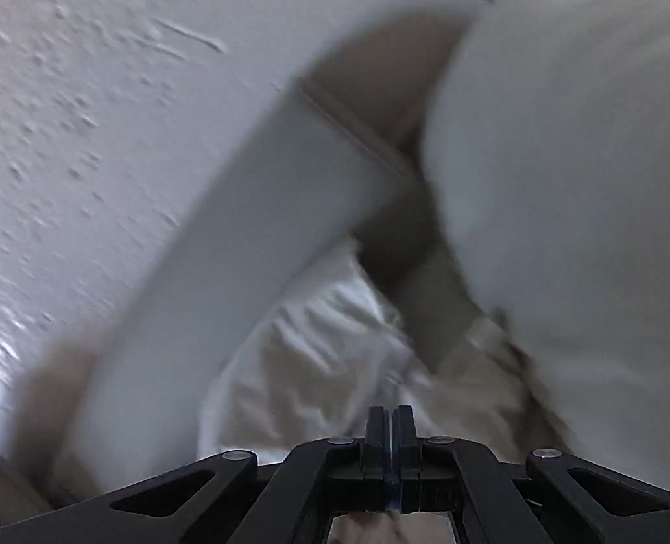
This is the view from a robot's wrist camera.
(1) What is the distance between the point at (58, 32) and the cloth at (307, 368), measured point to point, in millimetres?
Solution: roughly 577 millimetres
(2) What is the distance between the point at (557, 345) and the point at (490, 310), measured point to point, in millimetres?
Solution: roughly 108 millimetres
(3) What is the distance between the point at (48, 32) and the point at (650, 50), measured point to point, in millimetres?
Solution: roughly 696 millimetres
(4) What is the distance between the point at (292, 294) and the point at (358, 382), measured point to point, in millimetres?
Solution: roughly 132 millimetres
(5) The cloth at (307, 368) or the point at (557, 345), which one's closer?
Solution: The nearer one is the point at (557, 345).
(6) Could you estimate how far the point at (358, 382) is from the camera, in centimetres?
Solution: The depth is 51.0 centimetres.
